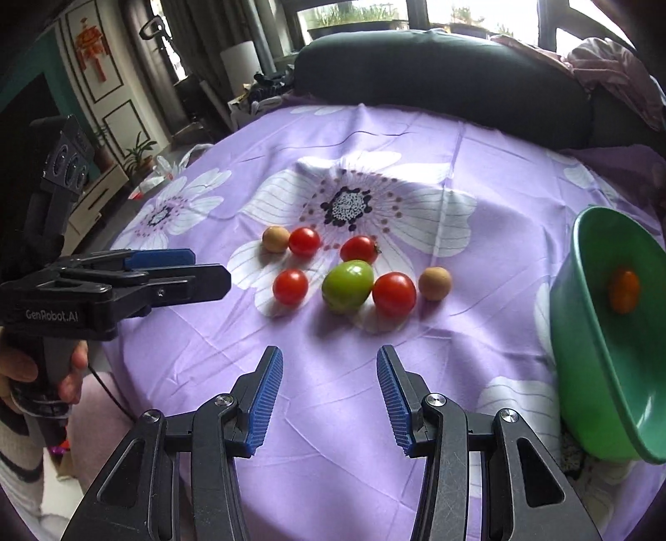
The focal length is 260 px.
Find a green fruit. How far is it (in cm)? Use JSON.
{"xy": [348, 284], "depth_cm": 17.3}
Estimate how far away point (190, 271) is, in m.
0.109
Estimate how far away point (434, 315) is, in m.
0.173
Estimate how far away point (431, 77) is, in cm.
37.8
